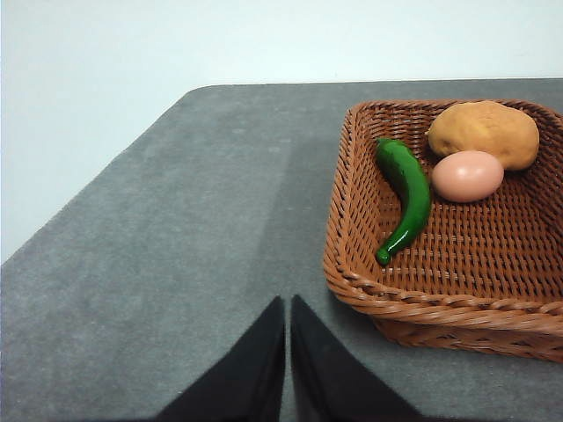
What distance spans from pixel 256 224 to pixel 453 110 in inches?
8.33

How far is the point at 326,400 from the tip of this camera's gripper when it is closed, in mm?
53

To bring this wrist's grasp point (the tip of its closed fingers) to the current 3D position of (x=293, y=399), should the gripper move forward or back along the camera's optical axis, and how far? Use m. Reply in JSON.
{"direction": "forward", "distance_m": 0.098}

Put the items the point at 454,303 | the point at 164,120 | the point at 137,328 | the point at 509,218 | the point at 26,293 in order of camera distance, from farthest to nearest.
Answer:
the point at 164,120
the point at 509,218
the point at 26,293
the point at 137,328
the point at 454,303

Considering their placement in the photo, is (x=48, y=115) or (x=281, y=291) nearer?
(x=281, y=291)

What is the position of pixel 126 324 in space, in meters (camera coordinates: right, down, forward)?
(-0.110, 0.077, 0.272)

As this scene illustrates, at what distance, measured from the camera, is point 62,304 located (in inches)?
11.49

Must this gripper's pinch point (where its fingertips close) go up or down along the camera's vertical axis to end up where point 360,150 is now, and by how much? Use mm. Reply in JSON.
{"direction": "up", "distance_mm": 85}

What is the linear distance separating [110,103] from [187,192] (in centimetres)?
46.7

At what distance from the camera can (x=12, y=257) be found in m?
0.343

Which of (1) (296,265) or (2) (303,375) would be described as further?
(1) (296,265)

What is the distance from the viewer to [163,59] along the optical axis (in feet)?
2.375

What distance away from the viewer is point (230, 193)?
0.409 meters

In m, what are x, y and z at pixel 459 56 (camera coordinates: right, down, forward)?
(0.283, -0.256, 0.663)

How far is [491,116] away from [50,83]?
0.757 m

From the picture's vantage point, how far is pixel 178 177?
446 millimetres

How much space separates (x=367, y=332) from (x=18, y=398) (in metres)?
0.210

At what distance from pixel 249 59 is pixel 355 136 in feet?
1.352

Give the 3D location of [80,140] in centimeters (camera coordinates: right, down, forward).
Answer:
(-41.9, -14.4, 81.1)

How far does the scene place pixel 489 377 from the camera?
225 mm

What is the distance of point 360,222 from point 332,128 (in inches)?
10.76

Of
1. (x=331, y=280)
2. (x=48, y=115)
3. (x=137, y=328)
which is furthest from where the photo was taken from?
(x=48, y=115)

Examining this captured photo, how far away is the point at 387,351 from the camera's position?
0.795 ft

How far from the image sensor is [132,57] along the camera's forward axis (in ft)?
2.391

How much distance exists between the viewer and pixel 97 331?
0.268 m

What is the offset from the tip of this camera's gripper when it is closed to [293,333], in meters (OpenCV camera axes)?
(0.000, 0.002, -0.019)

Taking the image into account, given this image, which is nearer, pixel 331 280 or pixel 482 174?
pixel 331 280
